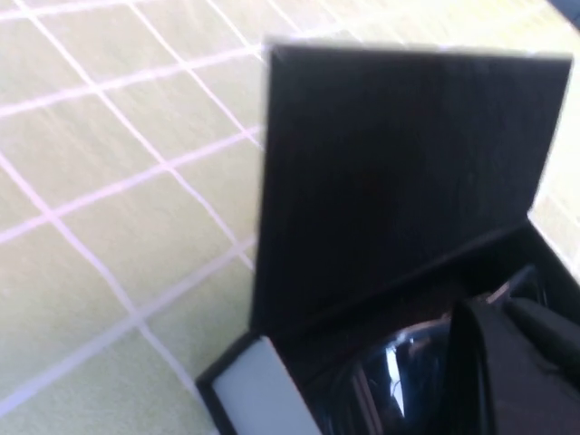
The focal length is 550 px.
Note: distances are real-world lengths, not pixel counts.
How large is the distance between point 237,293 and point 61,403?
0.064m

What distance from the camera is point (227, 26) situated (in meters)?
0.268

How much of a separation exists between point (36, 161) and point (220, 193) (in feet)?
0.203

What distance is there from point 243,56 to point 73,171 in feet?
0.383

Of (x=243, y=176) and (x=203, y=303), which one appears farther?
(x=243, y=176)

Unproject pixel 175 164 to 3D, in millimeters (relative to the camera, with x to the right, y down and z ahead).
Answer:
(-40, -22, 198)

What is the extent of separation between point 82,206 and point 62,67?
0.200ft

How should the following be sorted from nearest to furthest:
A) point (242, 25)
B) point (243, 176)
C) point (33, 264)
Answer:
point (33, 264)
point (243, 176)
point (242, 25)

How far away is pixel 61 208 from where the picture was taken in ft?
0.540

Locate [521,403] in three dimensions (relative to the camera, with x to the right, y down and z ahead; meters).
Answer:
(0.030, 0.023, 0.070)

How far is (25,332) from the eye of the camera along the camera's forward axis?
139mm

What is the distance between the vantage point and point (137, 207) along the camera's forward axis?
0.178m

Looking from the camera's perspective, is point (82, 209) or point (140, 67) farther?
point (140, 67)

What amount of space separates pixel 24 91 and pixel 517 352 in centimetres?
16.9

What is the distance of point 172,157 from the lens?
200mm

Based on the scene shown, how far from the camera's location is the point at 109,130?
0.192 meters

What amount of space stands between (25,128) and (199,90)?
0.251 ft

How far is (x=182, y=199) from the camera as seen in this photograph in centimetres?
19.0

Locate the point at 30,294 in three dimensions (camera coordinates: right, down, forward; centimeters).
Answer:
(-6.7, 1.8, 14.5)

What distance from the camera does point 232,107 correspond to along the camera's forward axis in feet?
0.770

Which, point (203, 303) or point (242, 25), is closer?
point (203, 303)

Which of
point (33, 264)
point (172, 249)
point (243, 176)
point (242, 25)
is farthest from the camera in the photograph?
point (242, 25)

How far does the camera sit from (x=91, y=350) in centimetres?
14.6
